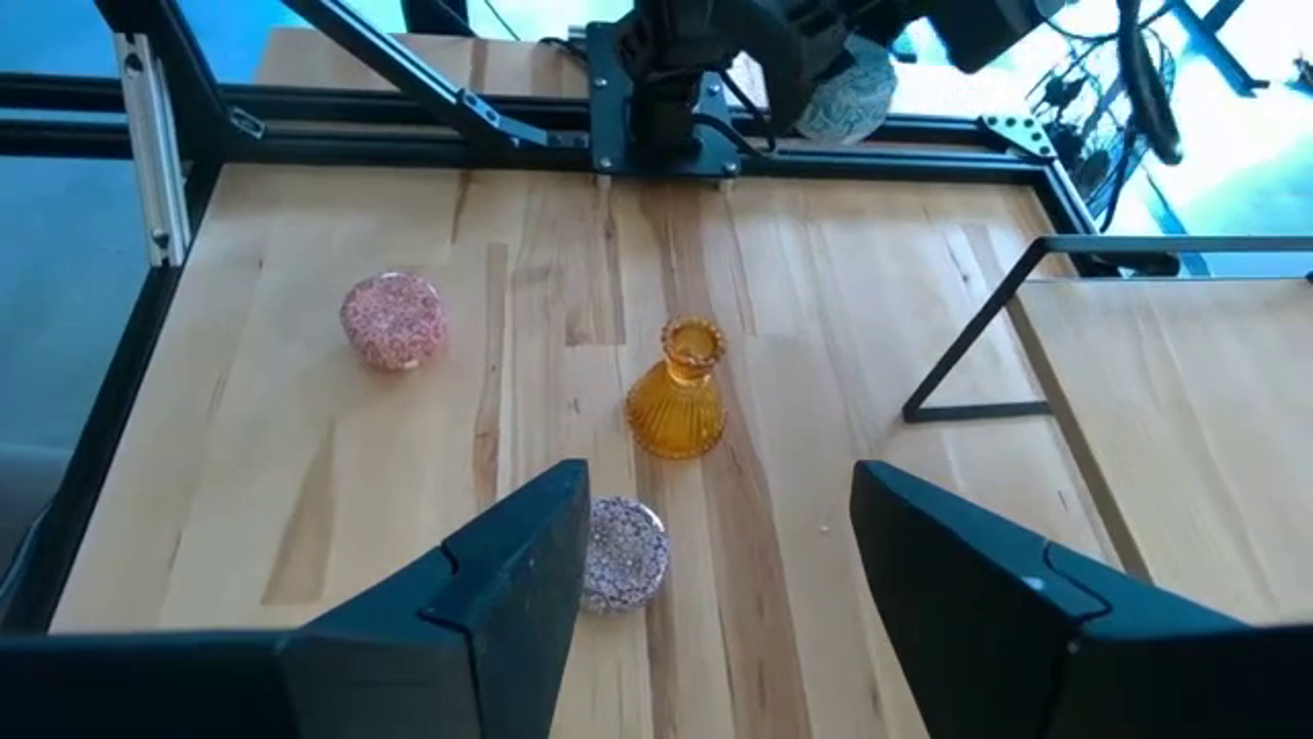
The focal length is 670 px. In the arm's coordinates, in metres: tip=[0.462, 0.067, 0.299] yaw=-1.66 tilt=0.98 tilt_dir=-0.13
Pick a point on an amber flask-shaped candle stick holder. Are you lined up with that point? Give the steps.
Amber flask-shaped candle stick holder: pixel (671, 403)
Going straight down, the gripper lands at: (648, 729)
Gap right in the picture ≈ 0.008 m
Gap up in the picture ≈ 0.180 m
Picture right, in the arm's axes = (cos(yaw), sin(yaw)) = (cos(-1.66), sin(-1.66)) = (-0.089, -0.996)
Picture up, in the arm's axes = (-sin(yaw), cos(yaw)) = (0.996, -0.089)
Move = gap right * picture right + gap up * picture up = 0.008 * (-0.089, -0.996) + 0.180 * (0.996, -0.089) = (0.179, -0.024) m
Goal = tip + move = (0.462, 0.067) + (0.179, -0.024) = (0.641, 0.043) m
Distance to move = sqrt(0.179^2 + (-0.024)^2) = 0.181 m
Lined up (within 0.02 m)? 0.181 >= 0.02, so no
